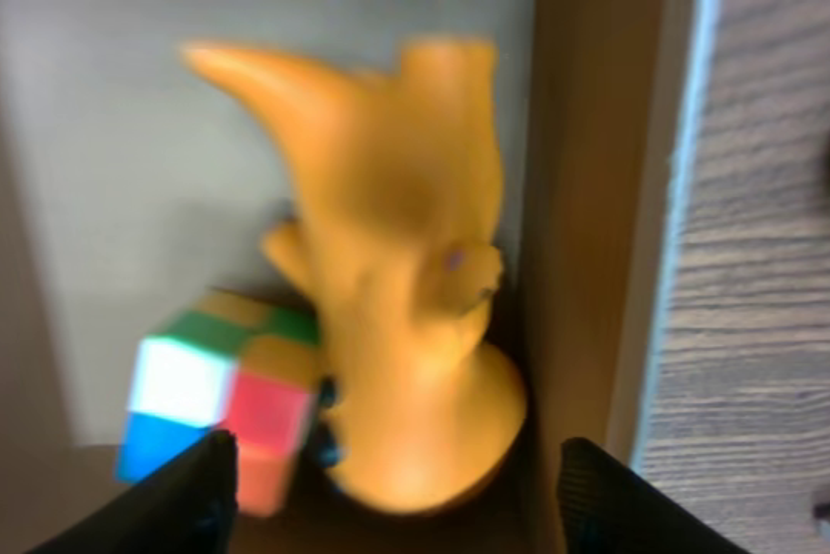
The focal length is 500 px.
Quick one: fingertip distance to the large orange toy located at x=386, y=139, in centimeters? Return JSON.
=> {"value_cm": 7.2}
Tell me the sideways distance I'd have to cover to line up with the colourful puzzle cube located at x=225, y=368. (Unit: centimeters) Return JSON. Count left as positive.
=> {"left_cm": 5.2}
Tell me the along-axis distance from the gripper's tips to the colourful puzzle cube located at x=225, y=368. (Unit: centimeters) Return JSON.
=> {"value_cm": 4.9}
